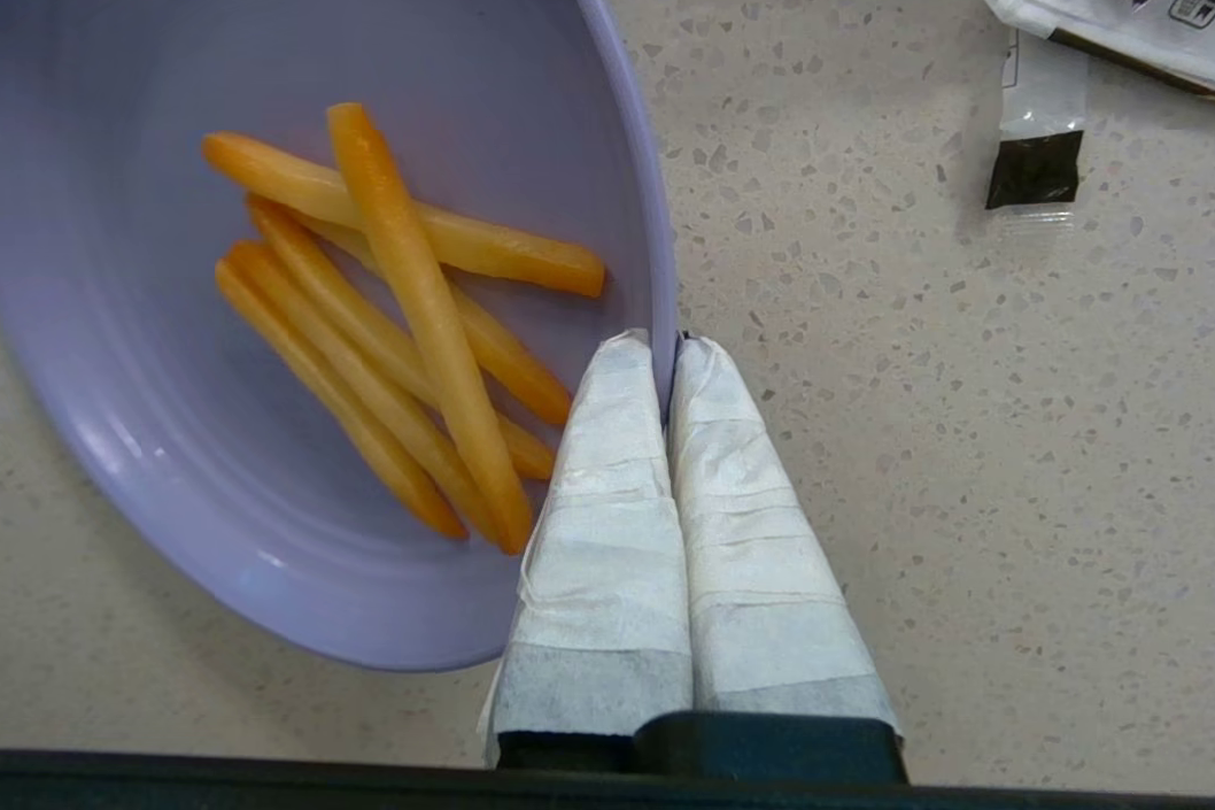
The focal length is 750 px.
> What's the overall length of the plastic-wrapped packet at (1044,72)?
0.038 meters
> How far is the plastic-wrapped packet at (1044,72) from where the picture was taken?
0.162 meters
